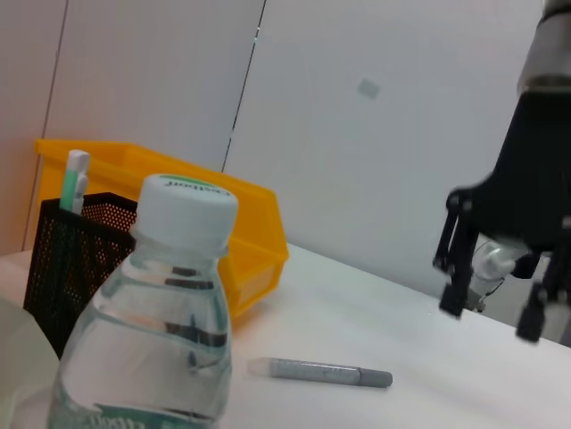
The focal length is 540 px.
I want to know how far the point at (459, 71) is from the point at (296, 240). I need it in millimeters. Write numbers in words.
three hundred forty-two millimetres
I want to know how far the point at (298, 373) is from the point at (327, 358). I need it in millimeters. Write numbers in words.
fifty-nine millimetres
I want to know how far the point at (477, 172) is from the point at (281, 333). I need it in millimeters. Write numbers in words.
four hundred four millimetres
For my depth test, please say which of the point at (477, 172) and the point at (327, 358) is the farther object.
the point at (477, 172)
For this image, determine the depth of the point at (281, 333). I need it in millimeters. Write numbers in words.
five hundred twenty-two millimetres
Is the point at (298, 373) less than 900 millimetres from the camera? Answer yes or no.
yes
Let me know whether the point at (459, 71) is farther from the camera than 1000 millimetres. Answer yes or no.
no
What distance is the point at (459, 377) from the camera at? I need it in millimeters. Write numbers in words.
five hundred thirty-six millimetres
